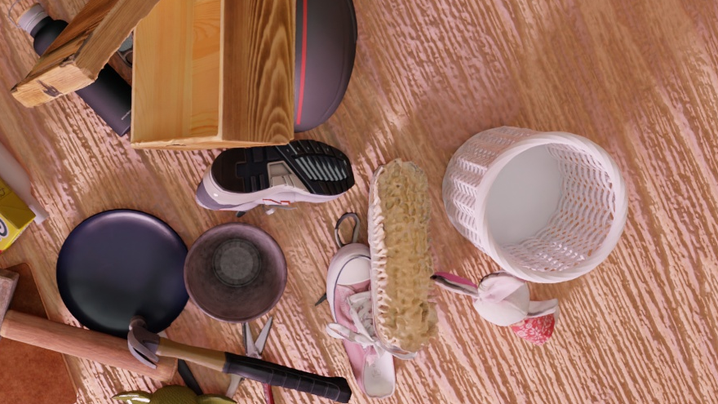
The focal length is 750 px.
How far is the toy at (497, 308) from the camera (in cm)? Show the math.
Edges: (435, 272), (553, 331)
True size ≈ 18.9 cm
Size in the image = √((553 − 435)² + (331 − 272)²) = 132 px
Distance from the camera = focal length × true size ÷ size in the image = 750 × 18.9 ÷ 132 = 107.4 cm
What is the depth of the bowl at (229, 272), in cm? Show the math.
Edges: (183, 271), (287, 271)
True size ≈ 15.0 cm
Size in the image = 287 − 183 = 104 px
Distance from the camera = focal length × true size ÷ size in the image = 750 × 15.0 ÷ 104 = 108.2 cm
